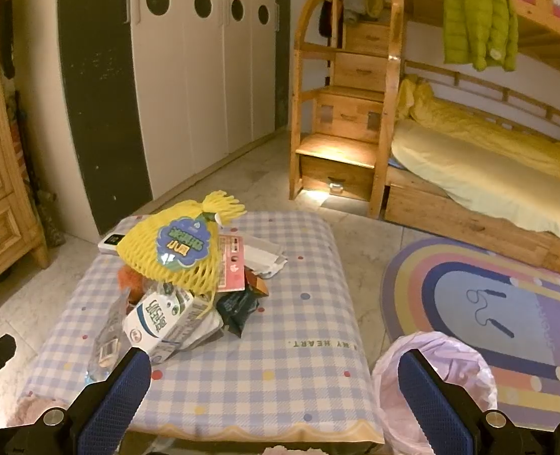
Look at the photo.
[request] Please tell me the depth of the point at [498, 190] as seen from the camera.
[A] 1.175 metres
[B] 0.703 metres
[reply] A
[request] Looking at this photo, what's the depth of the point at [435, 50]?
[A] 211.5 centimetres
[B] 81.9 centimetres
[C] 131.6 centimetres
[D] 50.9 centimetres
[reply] A
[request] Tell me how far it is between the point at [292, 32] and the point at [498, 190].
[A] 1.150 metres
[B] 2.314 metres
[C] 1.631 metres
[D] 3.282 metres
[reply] B
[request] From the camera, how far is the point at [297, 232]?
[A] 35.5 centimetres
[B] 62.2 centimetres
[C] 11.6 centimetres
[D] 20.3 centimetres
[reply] B
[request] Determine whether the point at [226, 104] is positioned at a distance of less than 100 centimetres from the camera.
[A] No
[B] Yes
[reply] A
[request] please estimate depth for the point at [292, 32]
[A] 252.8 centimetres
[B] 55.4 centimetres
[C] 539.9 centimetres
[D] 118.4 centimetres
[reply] A
